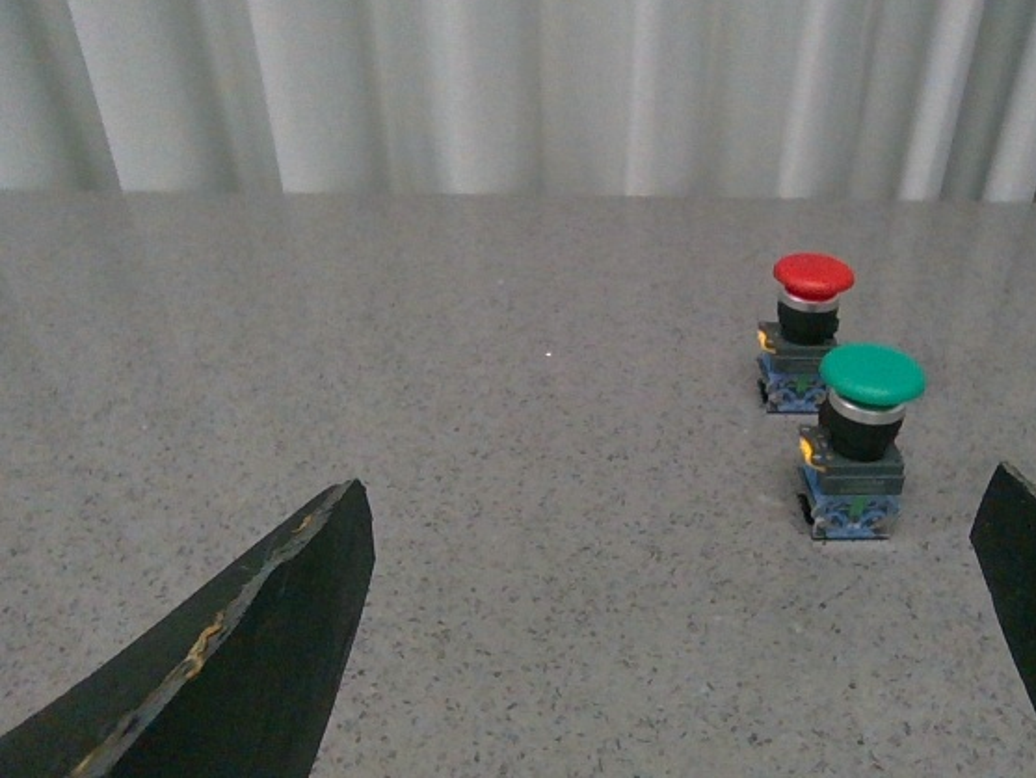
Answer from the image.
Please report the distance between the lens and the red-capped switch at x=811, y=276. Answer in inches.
13.7 in.
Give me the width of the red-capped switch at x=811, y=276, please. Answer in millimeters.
36 mm.
